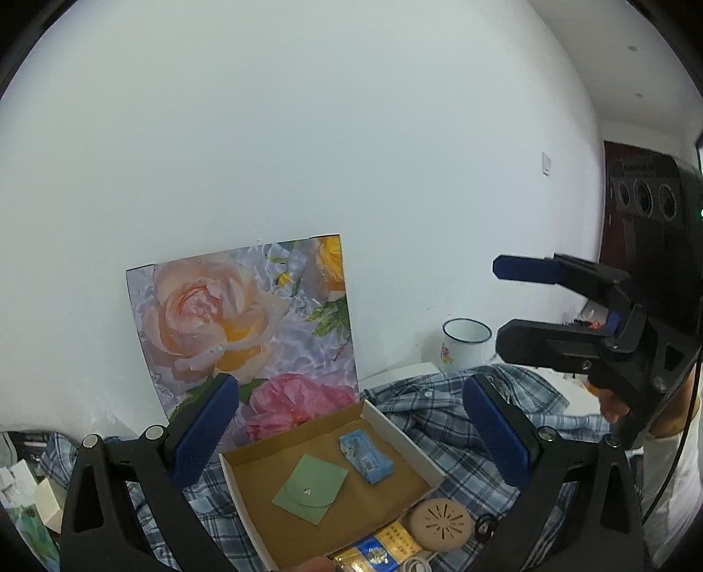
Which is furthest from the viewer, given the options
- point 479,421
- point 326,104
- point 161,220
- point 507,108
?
point 507,108

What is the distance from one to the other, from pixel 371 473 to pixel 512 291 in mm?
768

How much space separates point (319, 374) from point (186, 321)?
0.664 ft

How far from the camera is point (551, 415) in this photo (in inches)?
13.09

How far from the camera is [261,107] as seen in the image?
0.29 meters

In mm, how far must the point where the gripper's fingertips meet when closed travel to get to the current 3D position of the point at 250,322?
239

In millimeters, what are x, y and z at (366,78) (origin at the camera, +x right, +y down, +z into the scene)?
(26, -370, 347)

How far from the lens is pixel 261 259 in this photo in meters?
0.33

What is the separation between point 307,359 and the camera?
37.2 centimetres

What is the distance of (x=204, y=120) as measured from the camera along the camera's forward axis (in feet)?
0.83

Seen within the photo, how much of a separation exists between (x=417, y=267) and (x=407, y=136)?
259 mm

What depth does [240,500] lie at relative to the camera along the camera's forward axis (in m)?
0.24

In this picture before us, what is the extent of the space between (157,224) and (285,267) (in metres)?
0.18

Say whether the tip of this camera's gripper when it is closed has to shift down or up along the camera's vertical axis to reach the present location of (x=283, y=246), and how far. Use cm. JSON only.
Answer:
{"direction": "up", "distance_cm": 10.1}

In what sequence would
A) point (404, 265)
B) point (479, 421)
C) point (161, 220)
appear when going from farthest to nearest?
point (404, 265), point (161, 220), point (479, 421)

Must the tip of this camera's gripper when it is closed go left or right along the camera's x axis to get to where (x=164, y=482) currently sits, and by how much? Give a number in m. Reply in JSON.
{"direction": "left", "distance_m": 0.046}

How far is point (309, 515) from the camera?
252 millimetres

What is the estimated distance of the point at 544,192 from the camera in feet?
2.57

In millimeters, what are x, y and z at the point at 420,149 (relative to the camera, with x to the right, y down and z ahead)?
(131, -281, 448)

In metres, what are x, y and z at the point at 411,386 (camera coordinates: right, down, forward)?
(0.108, 0.160, 0.458)

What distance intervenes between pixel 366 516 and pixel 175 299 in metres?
0.36

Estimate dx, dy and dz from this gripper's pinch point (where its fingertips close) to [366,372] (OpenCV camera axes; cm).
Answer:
(3.1, 12.0, 40.6)

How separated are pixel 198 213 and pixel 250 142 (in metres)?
0.12

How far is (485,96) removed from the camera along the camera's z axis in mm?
507

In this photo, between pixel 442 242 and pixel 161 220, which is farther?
pixel 442 242

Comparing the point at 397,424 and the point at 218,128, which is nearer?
the point at 218,128

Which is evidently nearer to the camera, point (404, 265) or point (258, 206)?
point (258, 206)
